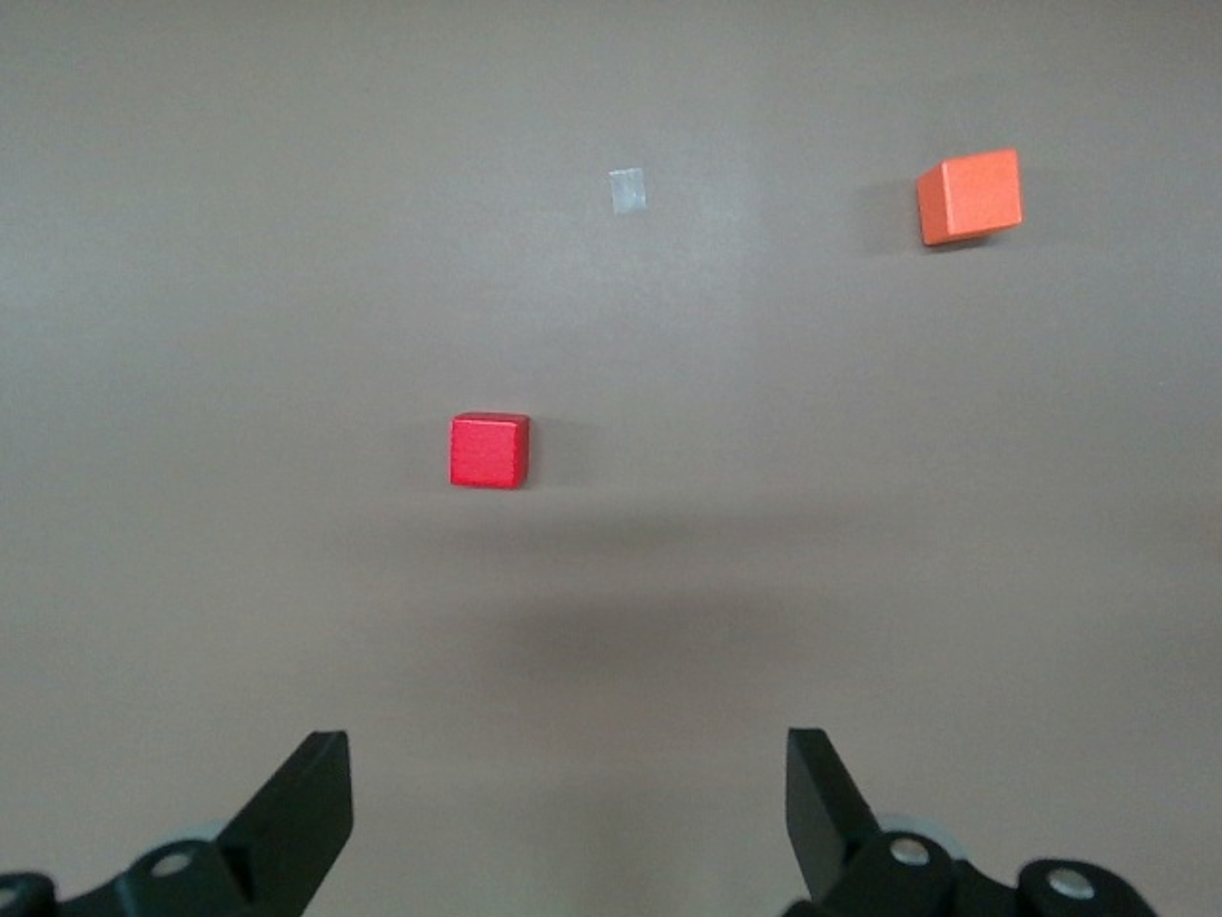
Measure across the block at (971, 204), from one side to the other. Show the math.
True size ~ 5.1 cm
Edge pixels: (963, 158), (977, 235)
Apparent size = sqrt((977 - 963)**2 + (235 - 158)**2) = 78 px
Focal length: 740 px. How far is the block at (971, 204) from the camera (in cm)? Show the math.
Depth = focal length * true size / apparent size = 740 * 5.1 / 78 = 48.4 cm
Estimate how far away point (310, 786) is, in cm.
13.0
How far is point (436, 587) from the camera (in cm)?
59.1
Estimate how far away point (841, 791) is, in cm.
12.2
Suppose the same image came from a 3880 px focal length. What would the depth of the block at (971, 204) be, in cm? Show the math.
Depth = focal length * true size / apparent size = 3880 * 5.1 / 78 = 253.7 cm
